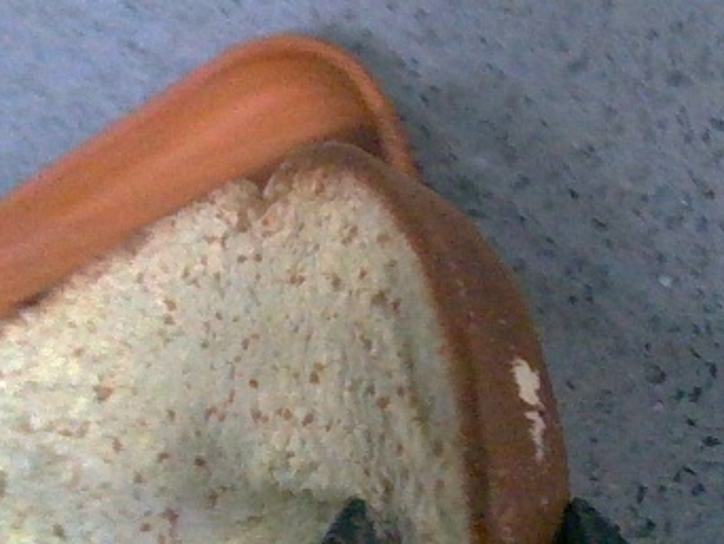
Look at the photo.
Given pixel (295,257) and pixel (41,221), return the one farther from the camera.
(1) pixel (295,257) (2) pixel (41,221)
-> 2
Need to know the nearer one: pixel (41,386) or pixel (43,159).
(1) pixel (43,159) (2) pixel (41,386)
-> 2
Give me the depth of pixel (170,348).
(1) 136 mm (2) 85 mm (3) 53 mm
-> 1
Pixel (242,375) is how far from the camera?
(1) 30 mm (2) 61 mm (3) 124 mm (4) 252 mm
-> 3
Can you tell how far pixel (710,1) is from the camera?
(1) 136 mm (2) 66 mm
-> 1
